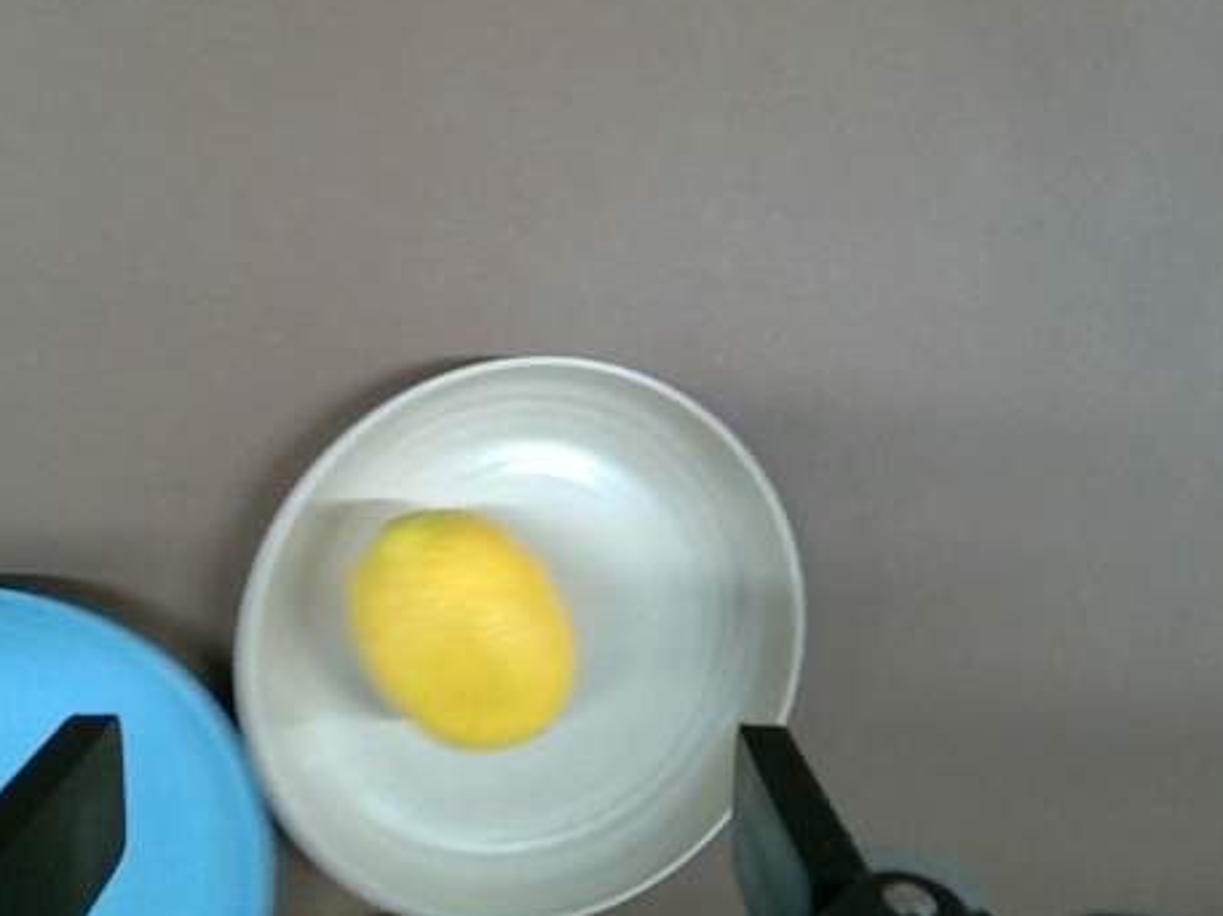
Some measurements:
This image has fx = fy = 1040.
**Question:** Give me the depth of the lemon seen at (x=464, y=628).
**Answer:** 30 centimeters

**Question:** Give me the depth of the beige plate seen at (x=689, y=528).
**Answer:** 37 centimeters

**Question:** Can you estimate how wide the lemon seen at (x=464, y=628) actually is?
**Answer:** 6 centimeters

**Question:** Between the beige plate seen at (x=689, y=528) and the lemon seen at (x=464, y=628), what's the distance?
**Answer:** 10 centimeters

